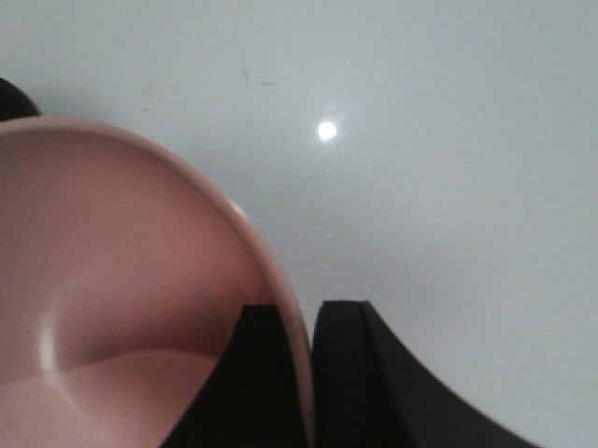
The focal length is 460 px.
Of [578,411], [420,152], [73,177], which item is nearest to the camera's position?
[73,177]

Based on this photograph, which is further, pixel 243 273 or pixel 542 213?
pixel 542 213

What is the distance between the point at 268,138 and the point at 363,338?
0.23m

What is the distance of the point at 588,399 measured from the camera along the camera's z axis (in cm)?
23.9

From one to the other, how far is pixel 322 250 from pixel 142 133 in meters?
0.16

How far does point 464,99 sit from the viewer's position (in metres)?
0.31

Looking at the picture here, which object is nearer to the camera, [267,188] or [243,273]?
[243,273]

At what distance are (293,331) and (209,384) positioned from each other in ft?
0.08

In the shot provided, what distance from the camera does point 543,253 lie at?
26.8 centimetres

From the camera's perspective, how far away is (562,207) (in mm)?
276

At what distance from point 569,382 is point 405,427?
22.1 cm

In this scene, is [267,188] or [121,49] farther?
[121,49]

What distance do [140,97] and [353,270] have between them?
209 millimetres

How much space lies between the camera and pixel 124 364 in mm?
157

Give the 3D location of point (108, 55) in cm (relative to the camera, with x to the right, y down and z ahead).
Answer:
(-14.8, -12.5, 36.8)

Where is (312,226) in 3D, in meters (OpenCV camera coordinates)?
(0.010, 0.008, 0.287)

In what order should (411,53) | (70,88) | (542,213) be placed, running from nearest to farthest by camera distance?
(542,213) → (411,53) → (70,88)

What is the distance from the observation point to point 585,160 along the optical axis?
11.19 inches

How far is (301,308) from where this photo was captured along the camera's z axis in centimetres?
26.4

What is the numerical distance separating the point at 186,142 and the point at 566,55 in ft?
0.87

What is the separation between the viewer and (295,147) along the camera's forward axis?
1.033 feet

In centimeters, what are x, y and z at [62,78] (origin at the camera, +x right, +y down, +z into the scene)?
(-18.4, -10.6, 36.6)

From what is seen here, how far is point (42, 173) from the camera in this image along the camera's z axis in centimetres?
14.3
